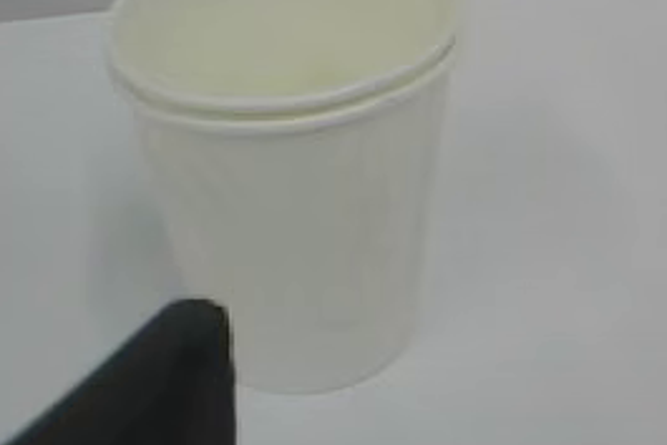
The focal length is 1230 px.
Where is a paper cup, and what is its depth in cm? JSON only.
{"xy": [290, 157], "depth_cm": 24.1}
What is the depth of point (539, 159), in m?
0.370
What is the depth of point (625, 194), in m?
0.358
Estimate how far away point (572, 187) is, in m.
0.359
